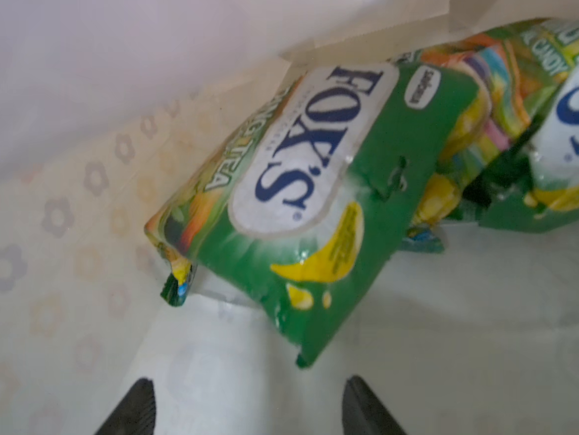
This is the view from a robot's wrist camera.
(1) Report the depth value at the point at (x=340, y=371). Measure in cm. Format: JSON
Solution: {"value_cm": 15.2}
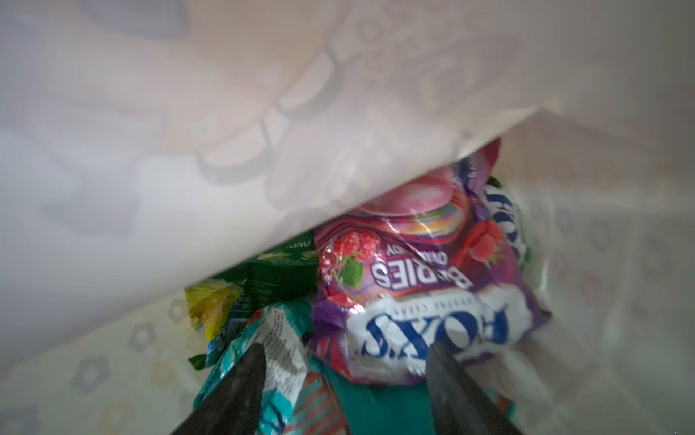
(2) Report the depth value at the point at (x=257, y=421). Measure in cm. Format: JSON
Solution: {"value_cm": 8.9}
